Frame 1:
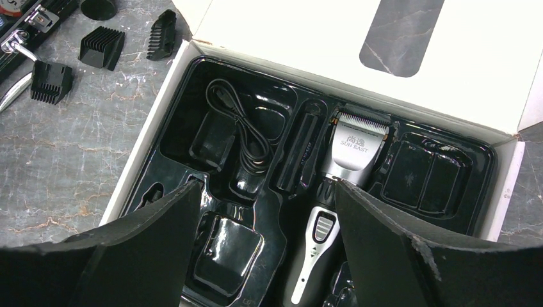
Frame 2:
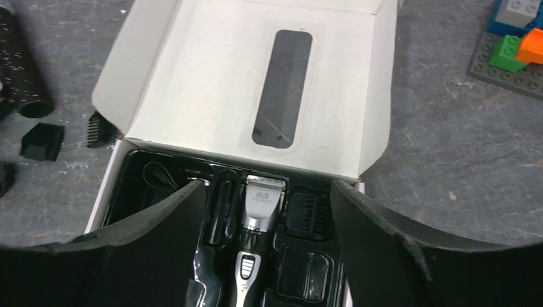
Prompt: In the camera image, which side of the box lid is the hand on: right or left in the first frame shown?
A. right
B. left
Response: B

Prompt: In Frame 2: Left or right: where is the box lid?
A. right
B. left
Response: B

